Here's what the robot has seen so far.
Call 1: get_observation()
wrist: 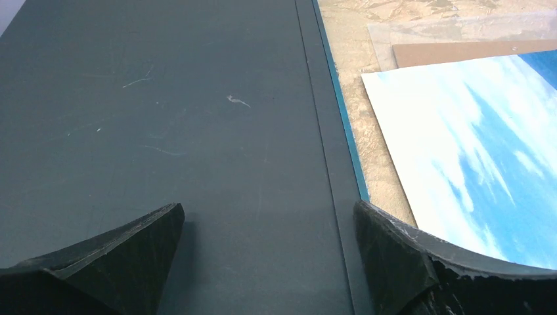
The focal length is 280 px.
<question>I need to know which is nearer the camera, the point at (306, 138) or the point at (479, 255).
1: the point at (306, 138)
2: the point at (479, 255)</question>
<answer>2: the point at (479, 255)</answer>
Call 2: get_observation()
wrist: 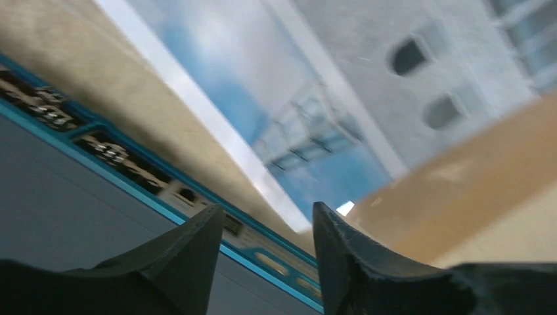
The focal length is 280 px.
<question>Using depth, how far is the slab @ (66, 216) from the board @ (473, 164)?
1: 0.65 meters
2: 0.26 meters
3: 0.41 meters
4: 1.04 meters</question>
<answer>2: 0.26 meters</answer>
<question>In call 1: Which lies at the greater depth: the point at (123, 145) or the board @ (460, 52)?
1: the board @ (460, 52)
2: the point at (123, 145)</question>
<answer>1: the board @ (460, 52)</answer>
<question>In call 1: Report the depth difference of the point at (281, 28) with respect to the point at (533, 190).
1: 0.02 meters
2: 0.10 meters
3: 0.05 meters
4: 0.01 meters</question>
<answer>3: 0.05 meters</answer>
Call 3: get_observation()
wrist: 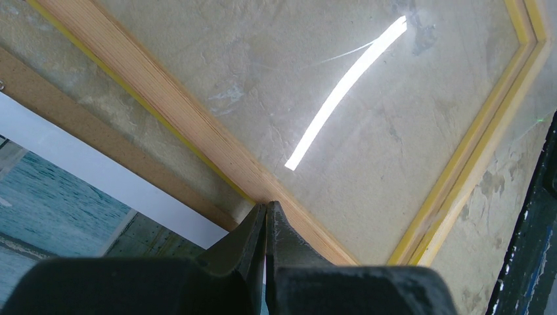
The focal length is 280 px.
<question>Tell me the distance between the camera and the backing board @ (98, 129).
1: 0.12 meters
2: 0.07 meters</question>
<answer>1: 0.12 meters</answer>
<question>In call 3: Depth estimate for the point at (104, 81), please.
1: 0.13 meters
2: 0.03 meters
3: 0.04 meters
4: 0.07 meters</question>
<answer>1: 0.13 meters</answer>
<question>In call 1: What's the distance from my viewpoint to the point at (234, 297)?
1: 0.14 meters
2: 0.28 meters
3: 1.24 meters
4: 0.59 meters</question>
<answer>1: 0.14 meters</answer>
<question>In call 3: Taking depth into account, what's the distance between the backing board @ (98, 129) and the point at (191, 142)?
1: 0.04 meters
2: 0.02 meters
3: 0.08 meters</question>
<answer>1: 0.04 meters</answer>
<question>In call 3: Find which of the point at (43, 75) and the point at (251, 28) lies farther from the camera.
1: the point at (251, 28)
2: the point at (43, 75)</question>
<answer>1: the point at (251, 28)</answer>
